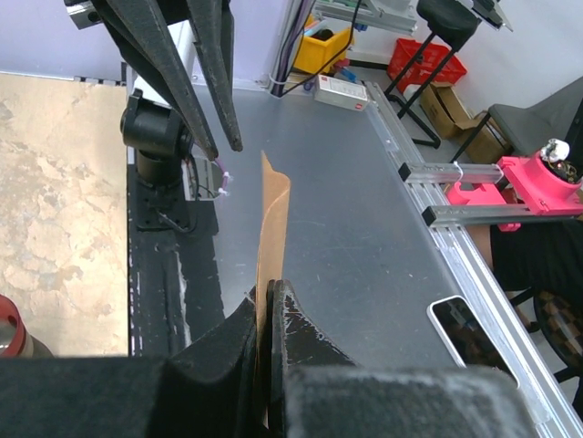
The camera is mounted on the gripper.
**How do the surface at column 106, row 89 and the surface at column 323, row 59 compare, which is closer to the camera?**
Looks like the surface at column 106, row 89.

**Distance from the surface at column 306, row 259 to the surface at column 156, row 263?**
Roughly 21.3 centimeters.

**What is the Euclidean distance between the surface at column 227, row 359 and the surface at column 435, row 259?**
The distance is about 64.6 centimeters.

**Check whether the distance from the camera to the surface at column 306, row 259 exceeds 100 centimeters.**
Nope.

